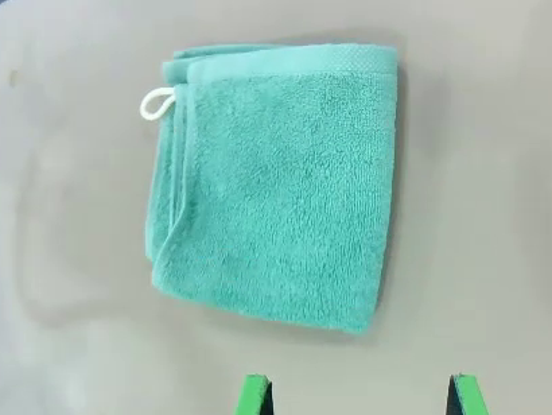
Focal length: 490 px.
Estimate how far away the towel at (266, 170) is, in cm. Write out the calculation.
Physical span: about 18.2 cm
Endpoints: (259, 317), (272, 45)
Apparent span = sqrt((272 - 259)^2 + (317 - 45)^2) = 272 px
Depth = focal length * physical span / apparent span = 490 * 18.2 / 272 = 32.8 cm
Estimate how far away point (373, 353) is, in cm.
34.0
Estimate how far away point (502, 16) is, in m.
0.27
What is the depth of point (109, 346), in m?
0.42
